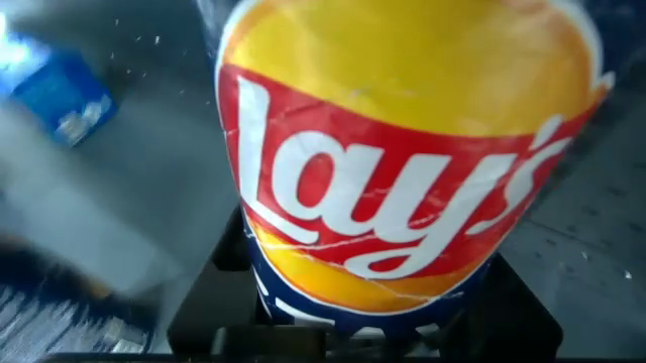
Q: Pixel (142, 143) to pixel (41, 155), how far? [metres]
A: 0.142 metres
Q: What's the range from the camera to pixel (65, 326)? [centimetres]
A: 18.4 centimetres
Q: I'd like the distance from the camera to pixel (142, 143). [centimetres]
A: 43.8 centimetres
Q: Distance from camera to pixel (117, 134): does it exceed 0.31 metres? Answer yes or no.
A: yes
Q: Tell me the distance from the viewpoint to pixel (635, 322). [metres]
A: 0.267 metres
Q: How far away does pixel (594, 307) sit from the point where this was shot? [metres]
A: 0.278 metres
